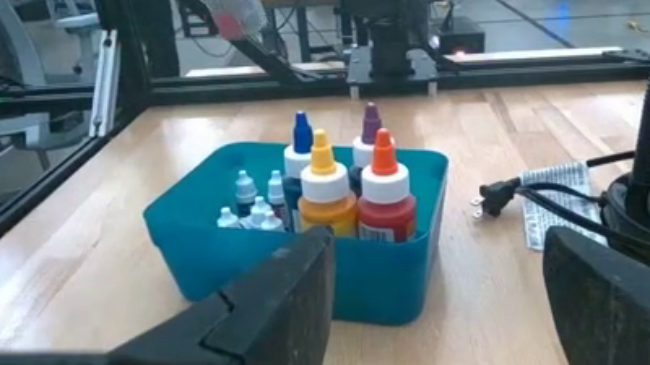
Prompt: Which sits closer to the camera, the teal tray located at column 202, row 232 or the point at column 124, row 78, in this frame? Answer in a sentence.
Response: Between the point at column 124, row 78 and the teal tray located at column 202, row 232, the nearer to the camera turns out to be the teal tray located at column 202, row 232.

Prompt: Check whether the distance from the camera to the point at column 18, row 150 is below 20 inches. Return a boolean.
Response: false

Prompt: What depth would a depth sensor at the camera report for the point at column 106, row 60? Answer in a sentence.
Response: The z-distance from the camera to the point at column 106, row 60 is 27.8 inches.

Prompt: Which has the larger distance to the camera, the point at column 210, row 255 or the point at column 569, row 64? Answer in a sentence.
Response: Between the point at column 569, row 64 and the point at column 210, row 255, the one that lies farther from the camera is the point at column 569, row 64.

